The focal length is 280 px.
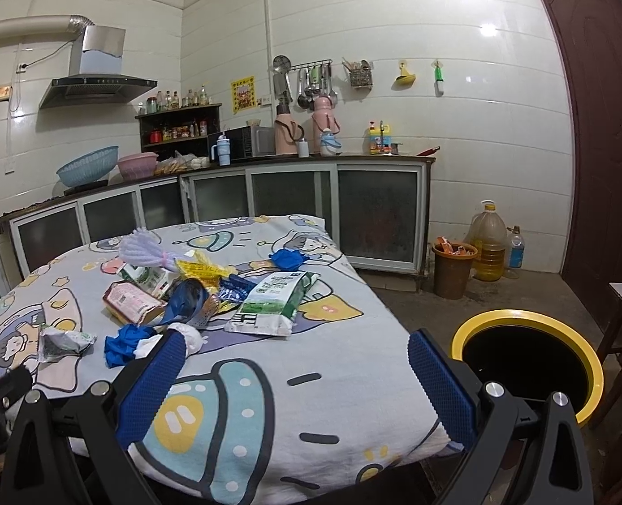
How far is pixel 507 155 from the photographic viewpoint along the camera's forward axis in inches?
57.19

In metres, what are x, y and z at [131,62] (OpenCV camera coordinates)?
(-1.683, -1.833, 1.735)

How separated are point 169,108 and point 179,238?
7.084 feet

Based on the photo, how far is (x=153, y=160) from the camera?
183.9 centimetres

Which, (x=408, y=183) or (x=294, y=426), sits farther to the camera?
(x=408, y=183)

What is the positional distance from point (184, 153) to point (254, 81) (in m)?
1.003

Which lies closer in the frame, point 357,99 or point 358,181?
point 358,181

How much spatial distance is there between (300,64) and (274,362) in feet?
7.352

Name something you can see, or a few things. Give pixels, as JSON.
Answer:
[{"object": "yellow-rimmed black bin", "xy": [531, 360]}]

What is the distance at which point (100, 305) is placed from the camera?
1.193 feet

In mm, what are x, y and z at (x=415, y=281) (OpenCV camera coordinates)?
(590, 165, 1476)

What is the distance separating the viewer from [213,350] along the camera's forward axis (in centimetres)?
27.7

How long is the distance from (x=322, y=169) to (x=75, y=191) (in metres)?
1.672

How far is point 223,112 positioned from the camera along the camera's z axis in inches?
88.26

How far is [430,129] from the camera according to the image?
1.635 metres

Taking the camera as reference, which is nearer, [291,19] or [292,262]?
[292,262]

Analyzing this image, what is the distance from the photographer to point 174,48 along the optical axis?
2.112 m

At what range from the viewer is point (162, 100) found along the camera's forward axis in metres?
2.114
